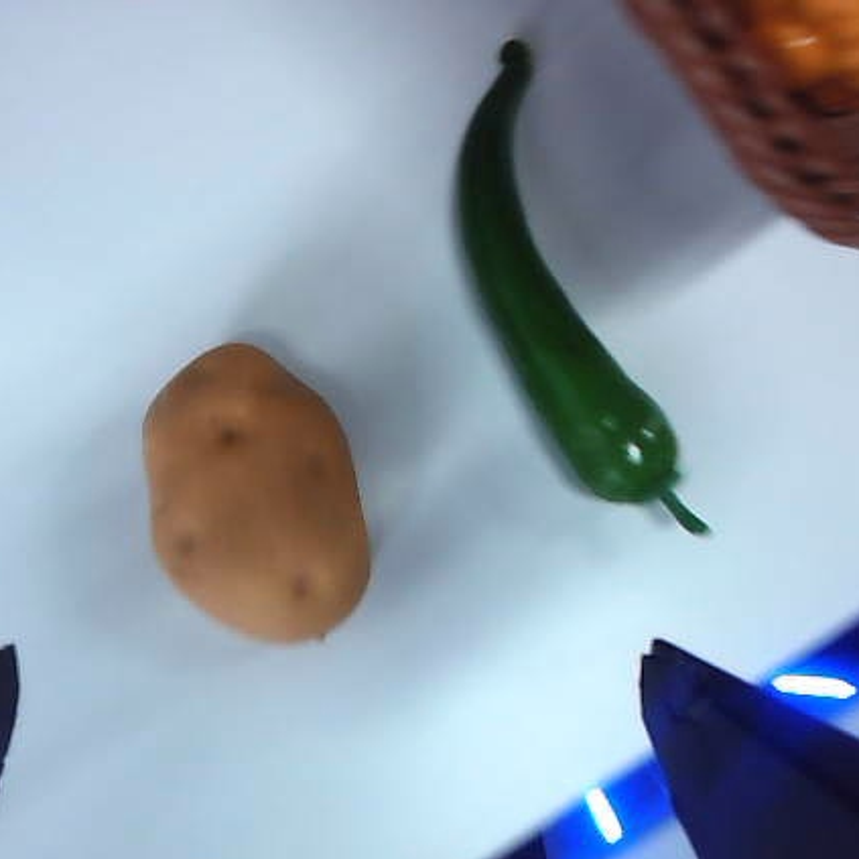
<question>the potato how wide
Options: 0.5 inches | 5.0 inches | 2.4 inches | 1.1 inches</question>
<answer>2.4 inches</answer>
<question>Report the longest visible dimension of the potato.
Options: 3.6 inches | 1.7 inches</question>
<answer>3.6 inches</answer>
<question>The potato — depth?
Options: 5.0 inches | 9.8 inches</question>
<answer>9.8 inches</answer>
